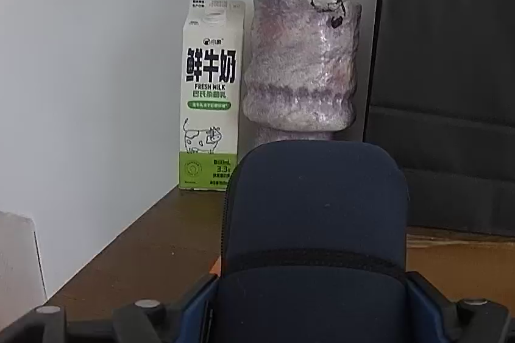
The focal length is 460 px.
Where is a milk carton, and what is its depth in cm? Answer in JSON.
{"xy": [209, 97], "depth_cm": 53.0}
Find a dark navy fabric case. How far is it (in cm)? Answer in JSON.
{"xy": [313, 225], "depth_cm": 14.8}
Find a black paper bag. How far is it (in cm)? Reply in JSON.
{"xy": [481, 78], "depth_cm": 47.5}
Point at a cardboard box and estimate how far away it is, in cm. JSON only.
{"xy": [511, 267], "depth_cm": 31.6}
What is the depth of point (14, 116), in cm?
68.7
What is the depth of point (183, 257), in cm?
40.2
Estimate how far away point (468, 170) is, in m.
0.50
